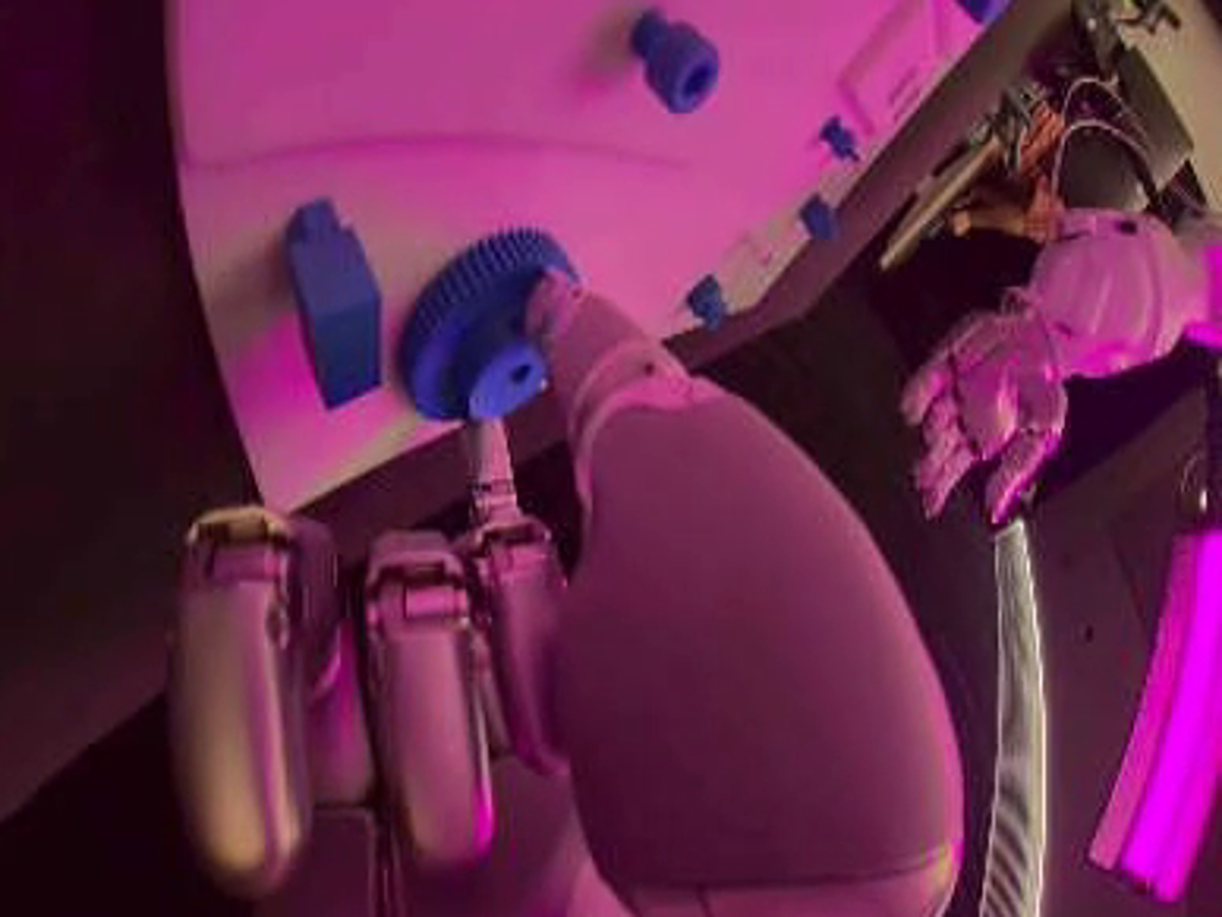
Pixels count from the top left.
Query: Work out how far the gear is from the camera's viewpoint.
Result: 4.3 inches
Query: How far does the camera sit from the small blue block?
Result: 2.3 inches
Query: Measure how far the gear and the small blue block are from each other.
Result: 2.2 inches
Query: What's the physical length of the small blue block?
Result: 1.2 inches
